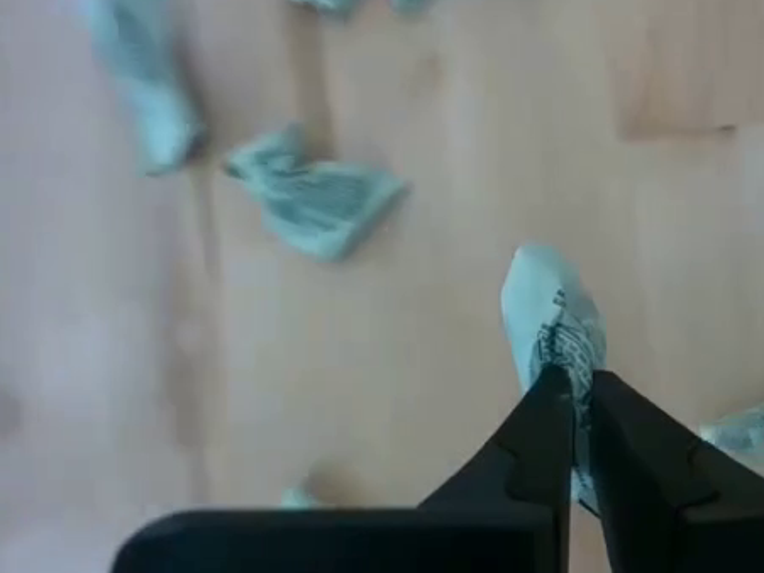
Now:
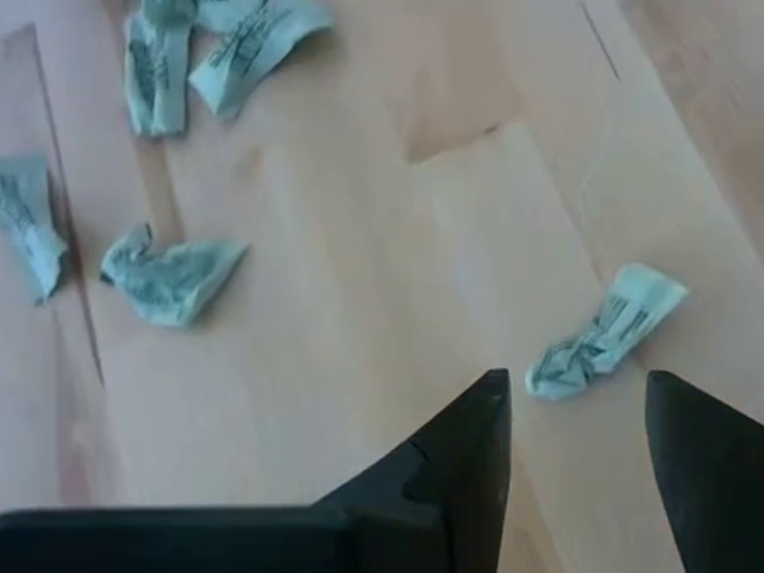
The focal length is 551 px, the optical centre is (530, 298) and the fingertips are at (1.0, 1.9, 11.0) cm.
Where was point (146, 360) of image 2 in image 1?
[272, 279]
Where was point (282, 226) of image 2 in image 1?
[451, 170]
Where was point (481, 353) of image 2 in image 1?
[656, 389]
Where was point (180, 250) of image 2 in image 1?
[330, 168]
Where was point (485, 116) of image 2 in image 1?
[725, 112]
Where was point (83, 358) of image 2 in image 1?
[194, 251]
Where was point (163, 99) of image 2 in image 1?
out of view
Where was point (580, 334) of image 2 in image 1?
out of view
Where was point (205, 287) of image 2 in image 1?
[358, 225]
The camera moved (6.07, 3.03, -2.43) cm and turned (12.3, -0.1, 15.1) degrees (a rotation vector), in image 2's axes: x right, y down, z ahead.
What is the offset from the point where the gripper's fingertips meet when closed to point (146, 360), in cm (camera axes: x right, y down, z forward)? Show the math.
Same point in image 1: (272, 279)
Lens distortion: small
With the camera's turn undone = (272, 279) rotated by (-12.3, 0.1, -15.1) degrees = (286, 467)
Disparity in x = 286 − 146 = 140 px
Pixels from centre = 286 − 530 = -244 px
Depth = (focal length × move right − pixels from centre × move ahead) ÷ disparity = (551 × 6.07 − (-244) × (-2.43)) ÷ 140 = (3344.57 − 592.92) ÷ 140 = 2751.65 ÷ 140 = 19.7 cm
Right of the camera ≈ -14.0 cm
Down from the camera ≈ 2.2 cm
Offset = (right, down, depth) − fingertips = (-14.0, 2.2, 19.7) − (1.0, 1.9, 11.0) = (-15.0, 0.3, 8.7) cm
Between the fingers? no
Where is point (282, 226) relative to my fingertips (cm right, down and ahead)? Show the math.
Same point in image 1: (451, 170)
Lens distortion: small
With the camera's turn undone = (451, 170) rotated by (-12.3, 0.1, -15.1) degrees = (439, 313)
Disparity in x = 439 − 282 = 157 px
Pixels from centre = 439 − 530 = -91 px
Depth = (focal length × move right − pixels from centre × move ahead) ÷ disparity = (551 × 6.07 − (-91) × (-2.43)) ÷ 157 = (3344.57 − 221.13) ÷ 157 = 3123.44 ÷ 157 = 19.9 cm
Right of the camera = (x − centre x) × depth ÷ focal length = (282 − 530) × 19.9 ÷ 551 = -9.0 cm
Down from the camera = (y − centre y) × depth ÷ focal length = (226 − 298) × 19.9 ÷ 551 = -2.6 cm
Offset = (right, down, depth) − fingertips = (-9.0, -2.6, 19.9) − (1.0, 1.9, 11.0) = (-10.0, -4.5, 8.9) cm
Between the fingers? no
